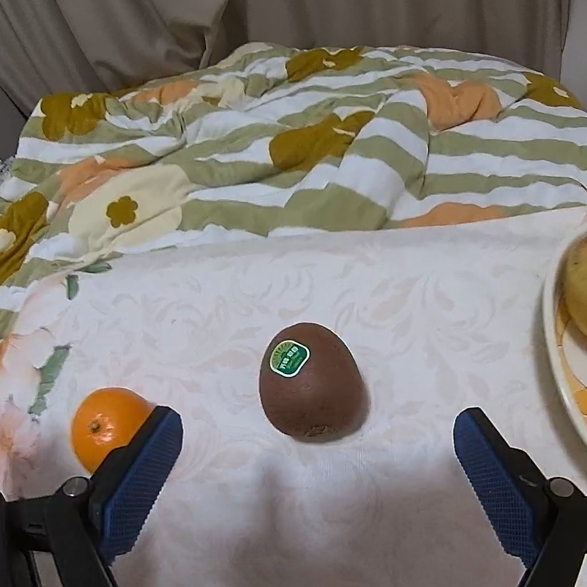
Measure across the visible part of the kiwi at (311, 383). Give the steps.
True size ≈ 5.2 cm
Edges: (261, 404), (357, 365)
Size in the image = √((357 - 261)² + (404 - 365)²) = 104 px
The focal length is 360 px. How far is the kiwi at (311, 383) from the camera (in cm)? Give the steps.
Distance = focal length × true size / size in the image = 360 × 5.2 / 104 = 18.0 cm
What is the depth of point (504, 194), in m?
0.467
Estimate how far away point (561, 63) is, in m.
0.762
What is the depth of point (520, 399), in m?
0.180
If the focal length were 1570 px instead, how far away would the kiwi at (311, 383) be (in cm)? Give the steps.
Distance = focal length × true size / size in the image = 1570 × 5.2 / 104 = 78.5 cm
